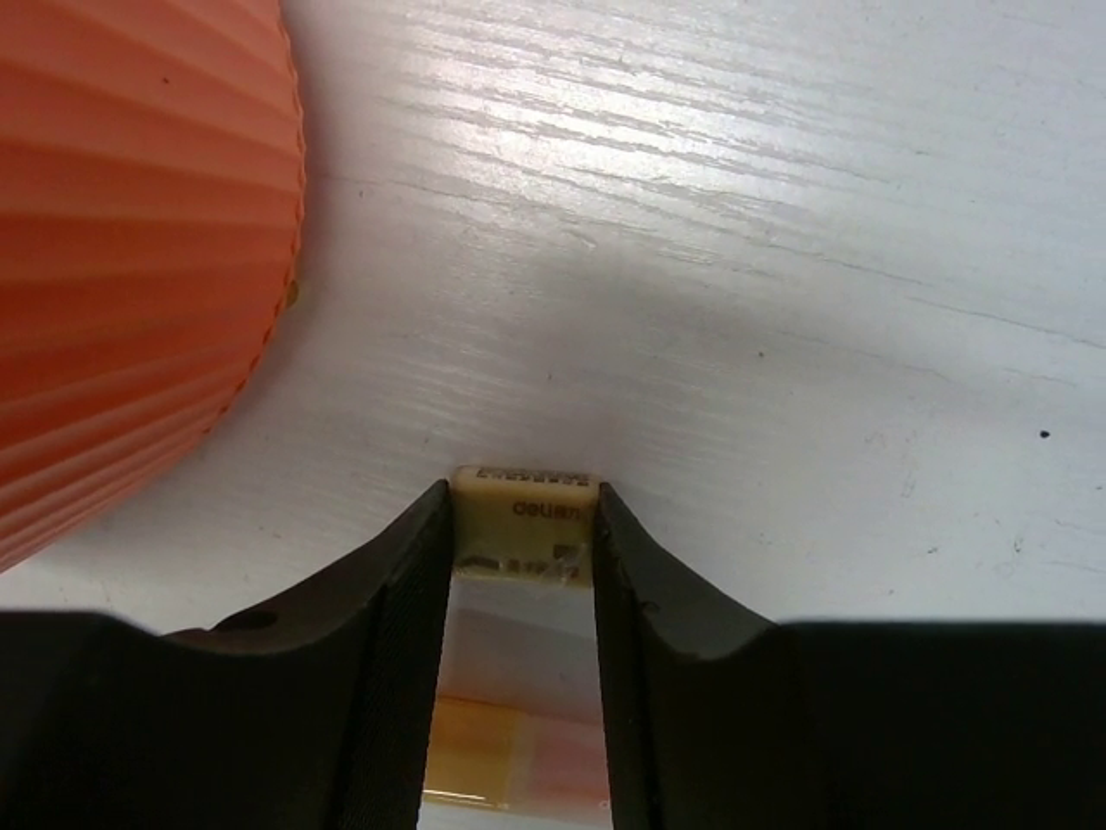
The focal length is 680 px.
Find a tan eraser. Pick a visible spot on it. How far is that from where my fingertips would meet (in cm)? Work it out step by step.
Where the fingertips would meet: at (524, 501), depth ≈ 14.9 cm
Tan eraser: at (524, 516), depth ≈ 14.1 cm
Forward = object depth − fingertip depth = 14.1 − 14.9 = -0.8 cm
Right of the fingertips ≈ 0.0 cm
Down from the fingertips ≈ 0.2 cm
Distance = √(forward² + right² + down²) = √((-0.8)² + 0.0² + 0.2²) = 0.8 cm
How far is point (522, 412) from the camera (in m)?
0.145
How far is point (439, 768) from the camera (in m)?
0.151
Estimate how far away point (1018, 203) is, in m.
0.128
